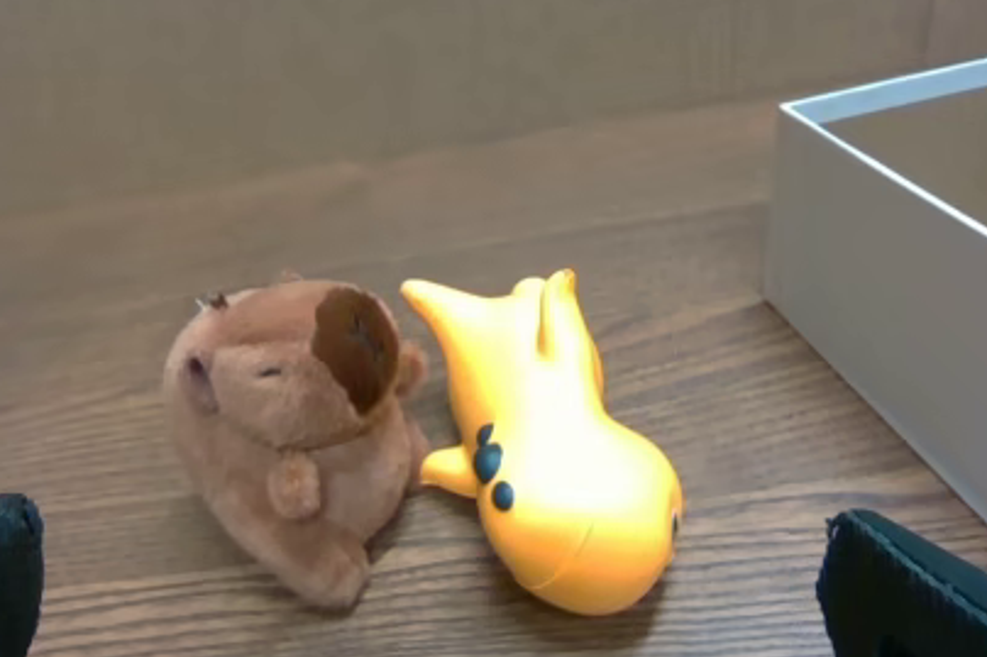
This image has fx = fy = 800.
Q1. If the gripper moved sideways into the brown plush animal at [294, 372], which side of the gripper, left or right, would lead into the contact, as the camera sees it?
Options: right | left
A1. left

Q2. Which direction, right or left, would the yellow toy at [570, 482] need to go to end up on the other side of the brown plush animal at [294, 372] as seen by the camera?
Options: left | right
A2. left

